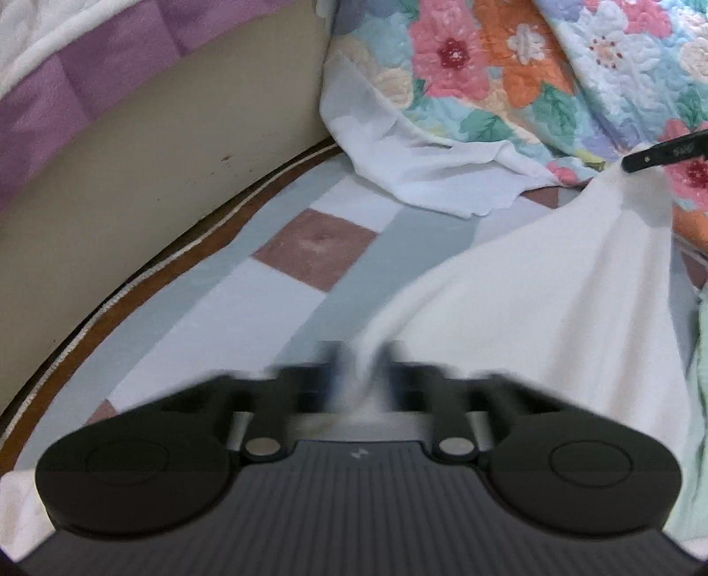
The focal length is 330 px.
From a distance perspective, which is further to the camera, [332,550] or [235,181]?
[235,181]

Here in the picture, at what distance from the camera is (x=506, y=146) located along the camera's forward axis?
12.70 inches

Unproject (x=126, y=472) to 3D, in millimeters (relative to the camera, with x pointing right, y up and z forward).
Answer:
(-47, -39, 45)

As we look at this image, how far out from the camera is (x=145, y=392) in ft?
0.476

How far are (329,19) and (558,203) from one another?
30.1 cm

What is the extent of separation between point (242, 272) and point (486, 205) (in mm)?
212

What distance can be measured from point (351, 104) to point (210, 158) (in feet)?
0.517

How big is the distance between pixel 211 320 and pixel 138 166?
0.111 meters

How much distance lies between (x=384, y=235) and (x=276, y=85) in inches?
6.42

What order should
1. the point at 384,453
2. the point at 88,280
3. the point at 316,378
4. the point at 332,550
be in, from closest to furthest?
the point at 332,550, the point at 384,453, the point at 316,378, the point at 88,280

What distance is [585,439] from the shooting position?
0.178 feet

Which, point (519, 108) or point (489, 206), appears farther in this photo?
point (519, 108)

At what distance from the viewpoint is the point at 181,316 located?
0.599 ft

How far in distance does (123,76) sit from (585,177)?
0.435 meters

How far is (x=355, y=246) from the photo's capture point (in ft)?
0.759

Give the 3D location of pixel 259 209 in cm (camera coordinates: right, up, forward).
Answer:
(-8.0, 5.7, 25.7)

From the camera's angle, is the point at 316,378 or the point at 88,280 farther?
the point at 88,280

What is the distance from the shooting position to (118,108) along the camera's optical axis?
0.131m

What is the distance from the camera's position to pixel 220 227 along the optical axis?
9.53 inches

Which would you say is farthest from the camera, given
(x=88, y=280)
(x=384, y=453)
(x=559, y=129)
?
(x=559, y=129)

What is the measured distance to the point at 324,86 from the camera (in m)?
0.293

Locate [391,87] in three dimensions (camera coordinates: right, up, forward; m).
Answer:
(0.036, 0.201, 0.302)

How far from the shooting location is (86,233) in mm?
150
